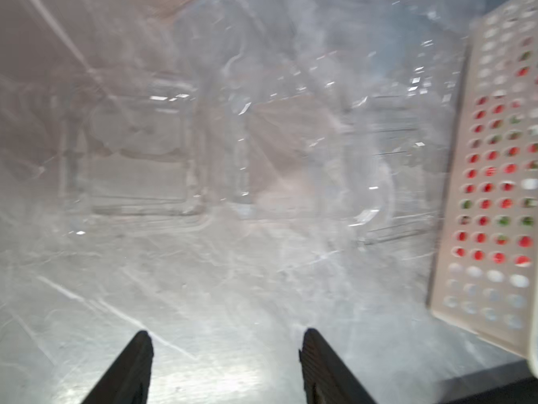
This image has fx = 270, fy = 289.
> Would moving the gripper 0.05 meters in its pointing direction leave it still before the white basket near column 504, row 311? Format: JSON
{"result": true}
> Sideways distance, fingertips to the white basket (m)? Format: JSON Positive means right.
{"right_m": 0.212}
